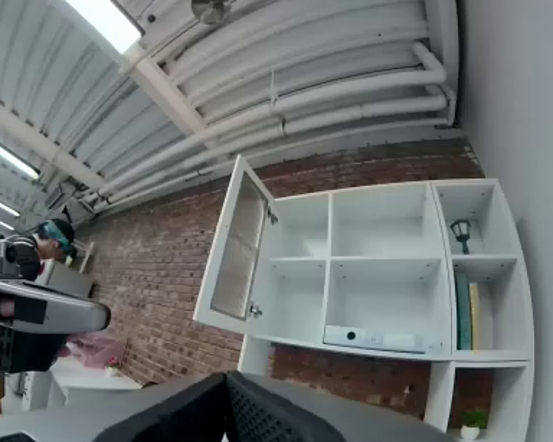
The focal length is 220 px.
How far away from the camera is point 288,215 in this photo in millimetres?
1264

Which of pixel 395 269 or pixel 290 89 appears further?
pixel 290 89

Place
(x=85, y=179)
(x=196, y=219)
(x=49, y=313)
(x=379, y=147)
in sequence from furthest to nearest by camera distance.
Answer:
(x=85, y=179)
(x=196, y=219)
(x=379, y=147)
(x=49, y=313)

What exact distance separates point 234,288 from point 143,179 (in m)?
2.278

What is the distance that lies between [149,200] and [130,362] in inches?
82.20

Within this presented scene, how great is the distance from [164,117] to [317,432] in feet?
8.558

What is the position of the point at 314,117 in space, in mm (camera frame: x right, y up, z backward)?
(277, 713, -1499)

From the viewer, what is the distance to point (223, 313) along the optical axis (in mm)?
678

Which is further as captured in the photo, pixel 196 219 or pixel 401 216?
pixel 196 219

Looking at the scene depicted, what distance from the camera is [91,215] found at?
328.2 centimetres

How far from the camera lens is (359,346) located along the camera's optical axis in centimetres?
66.5

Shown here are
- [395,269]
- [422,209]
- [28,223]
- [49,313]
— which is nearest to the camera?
[49,313]

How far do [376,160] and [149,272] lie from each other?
2.211 meters

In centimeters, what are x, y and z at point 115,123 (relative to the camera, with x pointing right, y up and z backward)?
(-183.4, 127.1, -210.8)

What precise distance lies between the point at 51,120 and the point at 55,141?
516mm

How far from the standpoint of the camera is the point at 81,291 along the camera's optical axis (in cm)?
204.1

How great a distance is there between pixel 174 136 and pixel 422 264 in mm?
2507

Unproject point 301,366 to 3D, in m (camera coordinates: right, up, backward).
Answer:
(0.157, -0.718, -0.961)

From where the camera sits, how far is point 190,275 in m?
1.642

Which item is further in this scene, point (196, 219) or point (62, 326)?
point (196, 219)

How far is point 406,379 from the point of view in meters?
0.777

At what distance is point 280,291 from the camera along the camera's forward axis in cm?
113.4

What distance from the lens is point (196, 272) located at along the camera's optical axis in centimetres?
162.8
